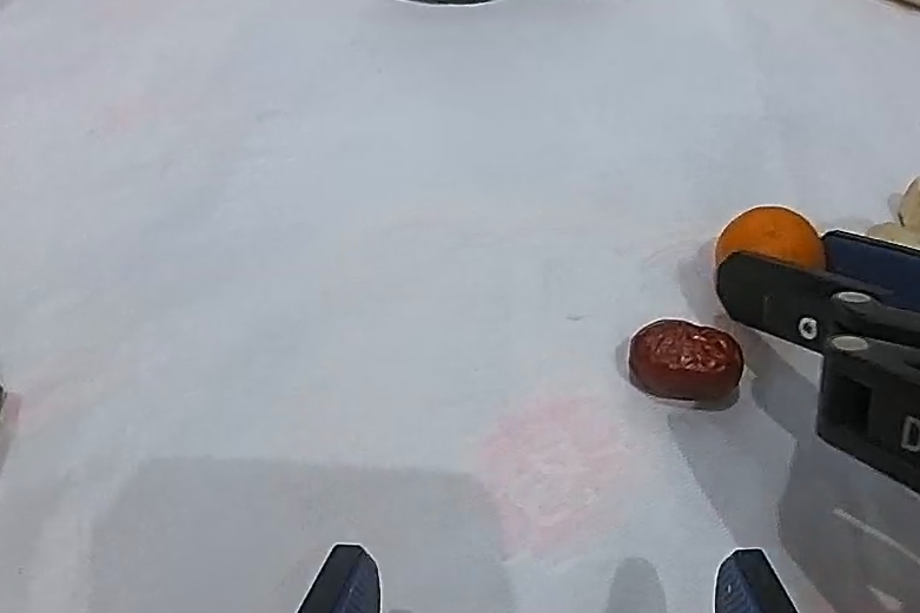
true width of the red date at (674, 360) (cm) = 1.9
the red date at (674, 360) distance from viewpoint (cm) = 17.6
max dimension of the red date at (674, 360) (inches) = 1.1
